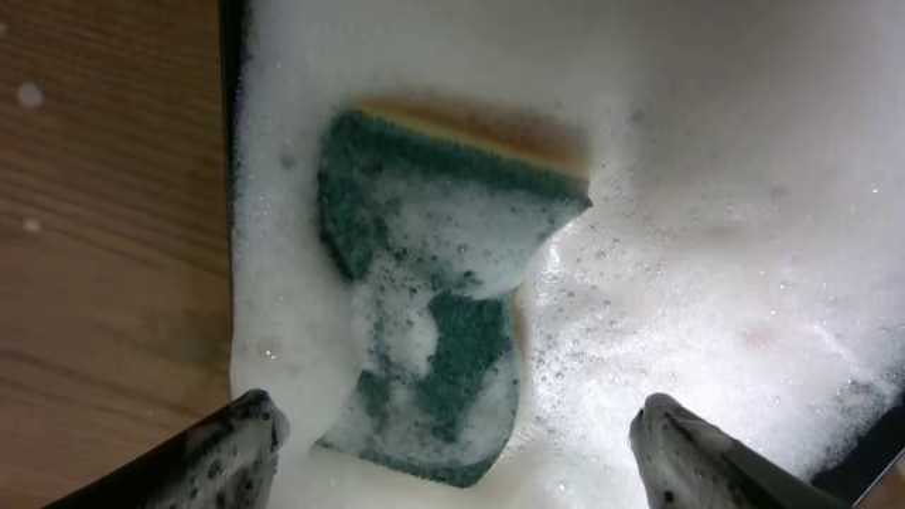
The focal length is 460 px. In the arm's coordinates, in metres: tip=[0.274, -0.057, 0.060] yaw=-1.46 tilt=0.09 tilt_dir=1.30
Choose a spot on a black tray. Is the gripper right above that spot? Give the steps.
Black tray: pixel (846, 480)
Going straight down, the gripper lands at: (471, 269)
Offset right in the picture ≈ 0.147 m
Offset up in the picture ≈ -0.081 m
Picture right, in the arm's axes = (cos(yaw), sin(yaw)) = (cos(-1.46), sin(-1.46)) = (0.111, -0.994)
Picture up, in the arm's axes = (-sin(yaw), cos(yaw)) = (0.994, 0.111)
Move = offset right × picture right + offset up × picture up = 0.147 × (0.111, -0.994) + (-0.081) × (0.994, 0.111) = (-0.064, -0.155) m
Goal = tip + move = (0.274, -0.057) + (-0.064, -0.155) = (0.210, -0.212) m
Length of the move = √((-0.064)² + (-0.155)²) = 0.168 m
Lined up (within 0.02 m)? 0.168 ≥ 0.02, so no
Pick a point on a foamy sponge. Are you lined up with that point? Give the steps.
Foamy sponge: pixel (447, 202)
Going straight down, the gripper lands at: (471, 269)
Offset right in the picture ≈ -0.007 m
Offset up in the picture ≈ 0.027 m
Picture right, in the arm's axes = (cos(yaw), sin(yaw)) = (cos(-1.46), sin(-1.46)) = (0.111, -0.994)
Picture up, in the arm's axes = (-sin(yaw), cos(yaw)) = (0.994, 0.111)
Move = offset right × picture right + offset up × picture up = -0.007 × (0.111, -0.994) + 0.027 × (0.994, 0.111) = (0.026, 0.010) m
Goal = tip + move = (0.274, -0.057) + (0.026, 0.010) = (0.300, -0.047) m
Length of the move = √(0.026² + 0.010²) = 0.028 m
Lined up (within 0.02 m)? 0.028 ≥ 0.02, so no
